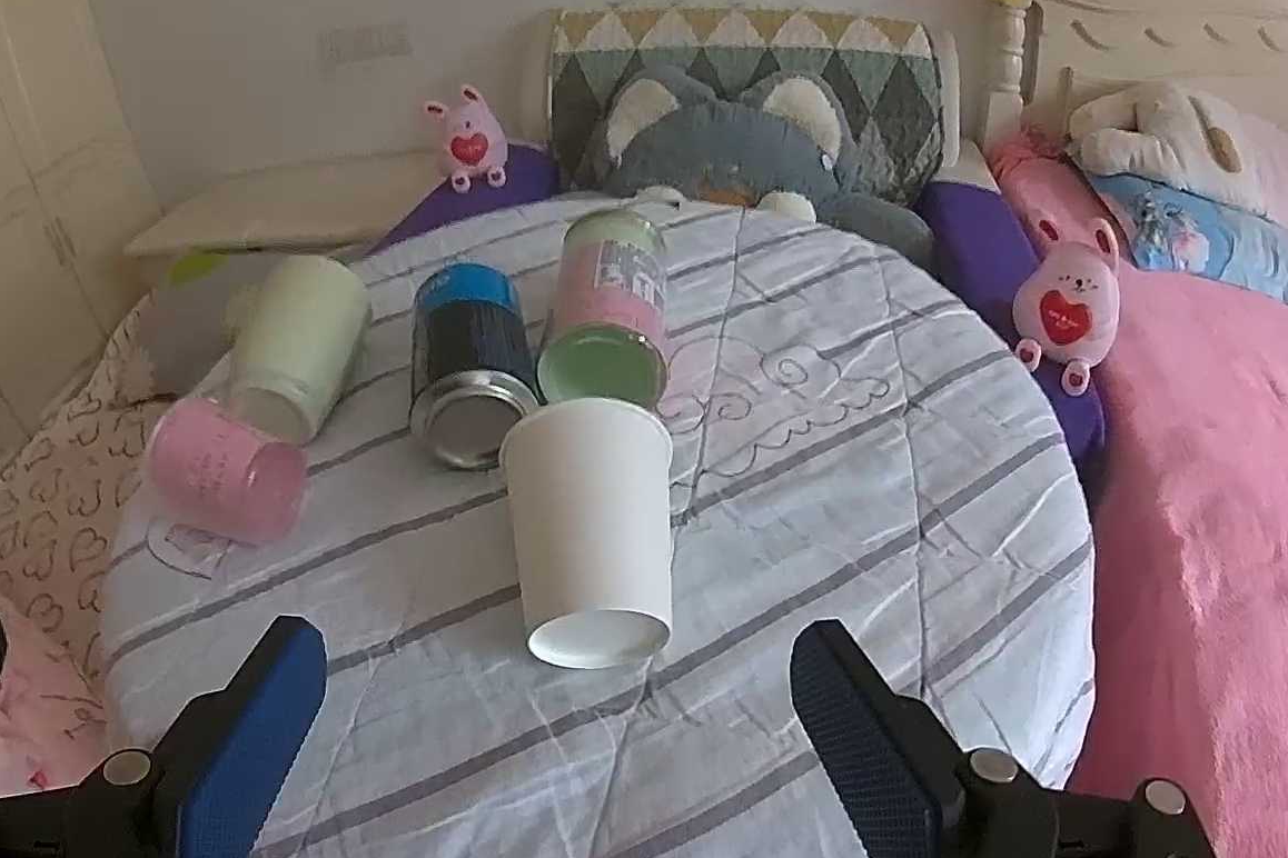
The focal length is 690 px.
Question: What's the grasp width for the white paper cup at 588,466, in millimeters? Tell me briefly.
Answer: Measured across, the white paper cup at 588,466 comes to 60 mm.

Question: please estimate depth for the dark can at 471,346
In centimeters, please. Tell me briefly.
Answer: In camera coordinates, the dark can at 471,346 has a depth of 33.0 cm.

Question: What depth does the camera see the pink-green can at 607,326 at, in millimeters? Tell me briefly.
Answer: The pink-green can at 607,326 has a depth from the camera of 326 mm.

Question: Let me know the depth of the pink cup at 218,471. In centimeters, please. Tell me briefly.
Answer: The pink cup at 218,471 appears at a camera distance of 30.1 cm.

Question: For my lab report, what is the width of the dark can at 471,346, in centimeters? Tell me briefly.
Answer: The width of the dark can at 471,346 is 6.0 cm.

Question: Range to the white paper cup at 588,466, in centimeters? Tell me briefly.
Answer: From the viewpoint of this photo, the white paper cup at 588,466 is 25.9 cm away.

